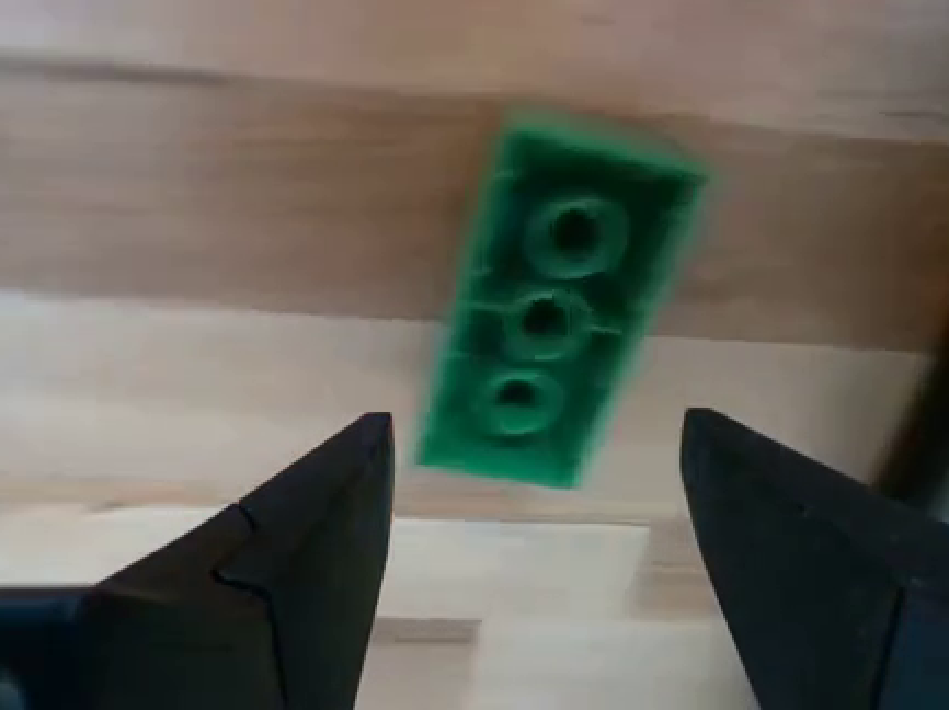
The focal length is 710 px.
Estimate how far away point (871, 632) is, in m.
0.063
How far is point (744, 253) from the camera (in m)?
0.137
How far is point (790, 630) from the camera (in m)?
0.076
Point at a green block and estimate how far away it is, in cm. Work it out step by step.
Position in the image: (584, 220)
Edges: (461, 280), (644, 331)
Size in the image = √((644 - 461)² + (331 - 280)²) = 190 px
Actual size ≈ 3.4 cm
Depth = focal length · actual size / size in the image = 710 · 3.4 / 190 = 12.7 cm
